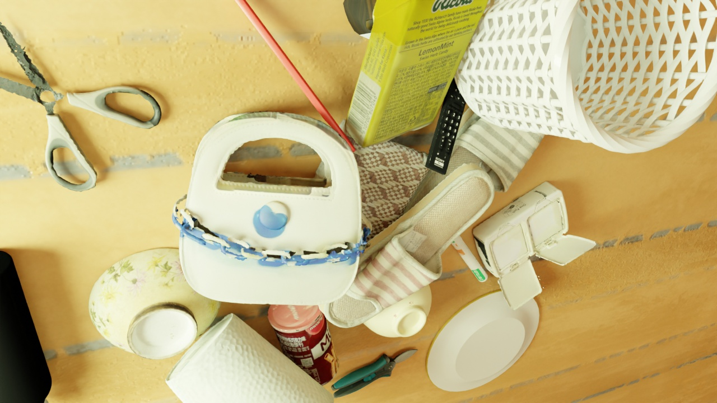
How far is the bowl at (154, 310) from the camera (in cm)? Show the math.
Opposite edges: (91, 319), (178, 250)
Actual span across the line of sight: about 12.5 cm
Span in the image = sqrt((178 - 91)^2 + (319 - 250)^2) = 111 px
Focal length: about 510 px
Depth = focal length * actual span / span in the image = 510 * 12.5 / 111 = 57.4 cm
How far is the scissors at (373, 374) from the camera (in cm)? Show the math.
Opposite edges: (333, 395), (416, 349)
Actual span across the line of sight: about 14.9 cm
Span in the image = sqrt((416 - 333)^2 + (395 - 349)^2) = 95 px
Depth = focal length * actual span / span in the image = 510 * 14.9 / 95 = 80.0 cm
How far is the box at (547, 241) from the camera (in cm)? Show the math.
Opposite edges: (482, 263), (565, 207)
Actual span across the line of sight: about 15.0 cm
Span in the image = sqrt((565 - 482)^2 + (263 - 207)^2) = 100 px
Depth = focal length * actual span / span in the image = 510 * 15.0 / 100 = 76.5 cm
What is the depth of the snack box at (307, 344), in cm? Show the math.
Opposite edges: (288, 305), (323, 385)
Actual span across the line of sight: about 11.5 cm
Span in the image = sqrt((323 - 288)^2 + (385 - 305)^2) = 87 px
Depth = focal length * actual span / span in the image = 510 * 11.5 / 87 = 67.4 cm
